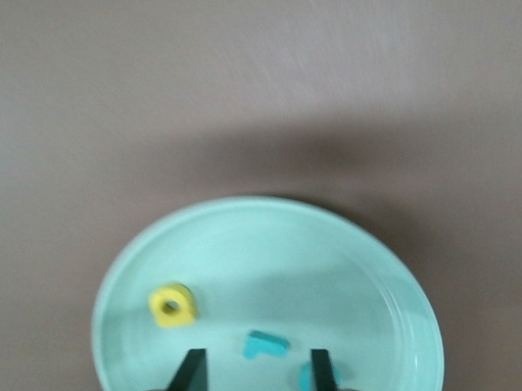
**The green plate at <282, 267> sits on which side of the fingers, left or right? Reply in plain English.**
To center on the green plate at <282, 267>, the arm must translate right.

**How far past the fingertips, in the pointing direction, is the green plate at <282, 267>? (in cm) Reply in plain English.**
The forward offset of the green plate at <282, 267> from the gripper's fingertips along the tool axis is 6.3 cm.

**Along the gripper frame's vertical axis, how far is the green plate at <282, 267> from where the gripper points? (in cm) Reply in plain English.**
The up/down move of the end effector in its own frame that lines it up with the green plate at <282, 267> is 3.0 cm up.

